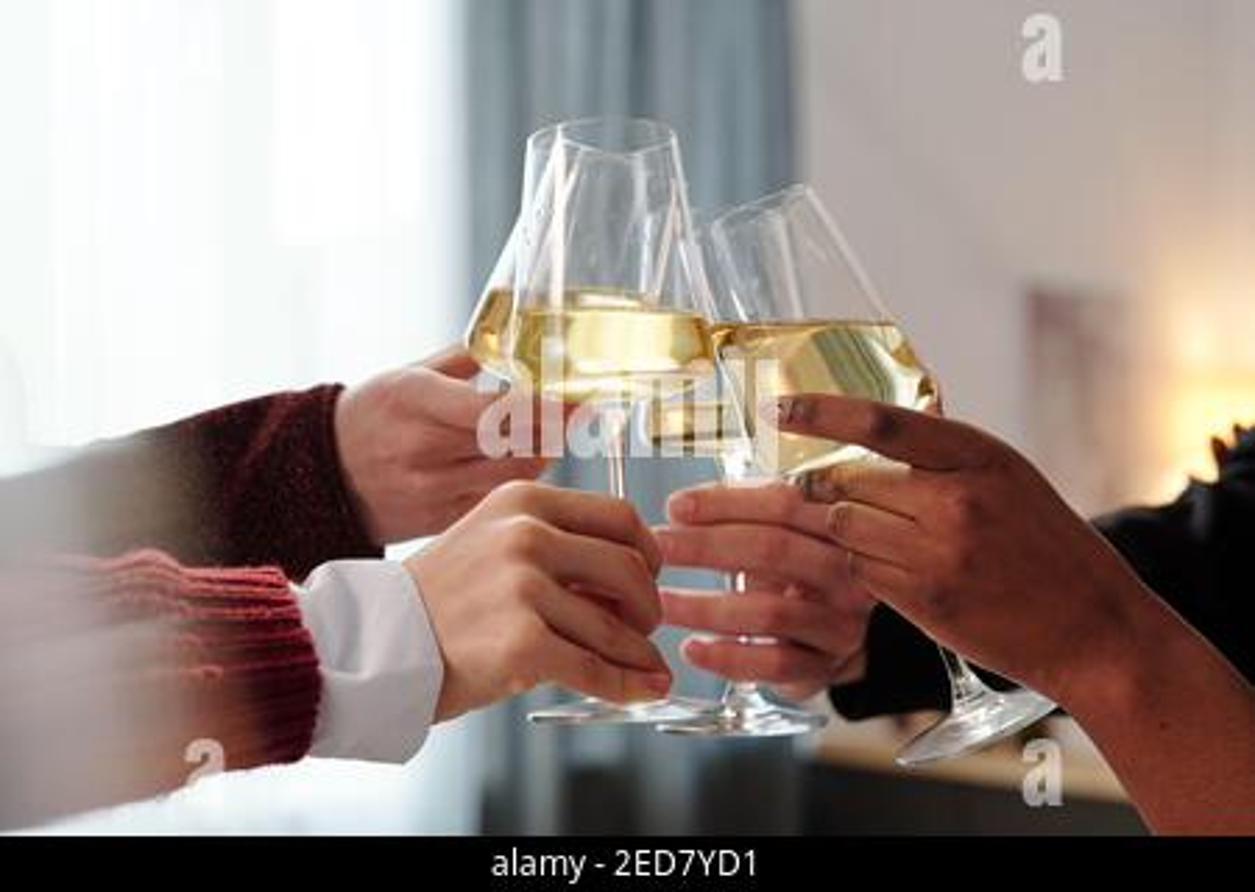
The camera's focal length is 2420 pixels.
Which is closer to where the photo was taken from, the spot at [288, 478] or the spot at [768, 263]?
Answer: the spot at [768, 263]
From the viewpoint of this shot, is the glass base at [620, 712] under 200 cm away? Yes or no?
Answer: yes
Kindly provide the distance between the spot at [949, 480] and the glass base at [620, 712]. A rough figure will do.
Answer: 17 cm
